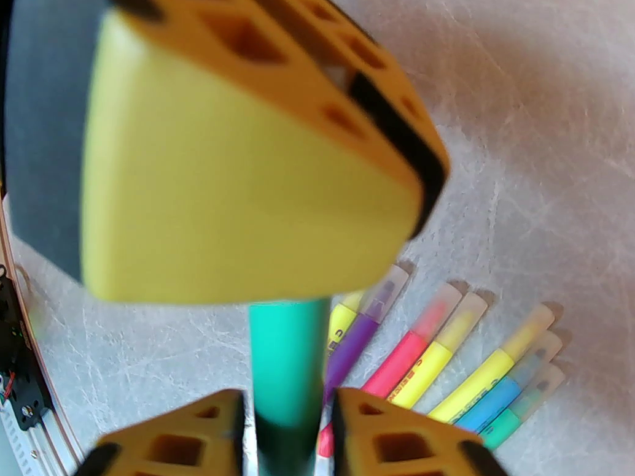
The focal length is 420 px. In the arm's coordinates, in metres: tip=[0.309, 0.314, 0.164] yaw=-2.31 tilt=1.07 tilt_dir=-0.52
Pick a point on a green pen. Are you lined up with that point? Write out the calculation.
Green pen: pixel (551, 378)
Where the gripper would land if lowered vertically: (286, 395)
Gap right in the picture ≈ 0.104 m
Gap up in the picture ≈ -0.006 m, after correcting for the viewing angle (in raw pixels, the point is above the landing spot)
Picture right, in the arm's axes = (cos(yaw), sin(yaw)) = (cos(-2.31), sin(-2.31)) = (-0.674, -0.739)
Picture up, in the arm's axes = (-sin(yaw), cos(yaw)) = (0.739, -0.674)
Move = gap right · picture right + gap up · picture up = 0.104 · (-0.674, -0.739) + (-0.006) · (0.739, -0.674) = (-0.075, -0.073) m
Goal = tip + move = (0.309, 0.314) + (-0.075, -0.073) = (0.234, 0.241) m
Length of the move = √((-0.075)² + (-0.073)²) = 0.105 m
Lined up (within 0.02 m)? 0.105 ≥ 0.02, so no
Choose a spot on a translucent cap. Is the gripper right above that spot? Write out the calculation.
Translucent cap: pixel (471, 308)
Where the gripper would land if lowered vertically: (286, 395)
Gap right in the picture ≈ 0.060 m
Gap up in the picture ≈ 0.048 m
Picture right, in the arm's axes = (cos(yaw), sin(yaw)) = (cos(-2.31), sin(-2.31)) = (-0.674, -0.739)
Picture up, in the arm's axes = (-sin(yaw), cos(yaw)) = (0.739, -0.674)
Move = gap right · picture right + gap up · picture up = 0.060 · (-0.674, -0.739) + 0.048 · (0.739, -0.674) = (-0.005, -0.077) m
Goal = tip + move = (0.309, 0.314) + (-0.005, -0.077) = (0.304, 0.237) m
Length of the move = √((-0.005)² + (-0.077)²) = 0.077 m
Lined up (within 0.02 m)? 0.077 ≥ 0.02, so no
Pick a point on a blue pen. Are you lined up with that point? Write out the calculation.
Blue pen: pixel (548, 343)
Where the gripper would land if lowered vertically: (286, 395)
Gap right in the picture ≈ 0.103 m
Gap up in the picture ≈ 0.015 m
Picture right, in the arm's axes = (cos(yaw), sin(yaw)) = (cos(-2.31), sin(-2.31)) = (-0.674, -0.739)
Picture up, in the arm's axes = (-sin(yaw), cos(yaw)) = (0.739, -0.674)
Move = gap right · picture right + gap up · picture up = 0.103 · (-0.674, -0.739) + 0.015 · (0.739, -0.674) = (-0.058, -0.086) m
Goal = tip + move = (0.309, 0.314) + (-0.058, -0.086) = (0.251, 0.228) m
Length of the move = √((-0.058)² + (-0.086)²) = 0.104 m
Lined up (within 0.02 m)? 0.104 ≥ 0.02, so no
